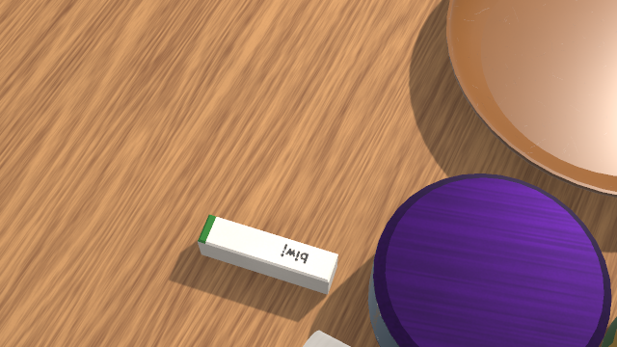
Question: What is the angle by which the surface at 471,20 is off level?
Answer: ~32°

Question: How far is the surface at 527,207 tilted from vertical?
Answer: ~90°

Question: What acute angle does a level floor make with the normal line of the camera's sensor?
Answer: ~62°

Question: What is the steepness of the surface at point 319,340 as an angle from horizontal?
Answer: ~52°

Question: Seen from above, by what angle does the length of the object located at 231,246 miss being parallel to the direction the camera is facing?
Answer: ~72°

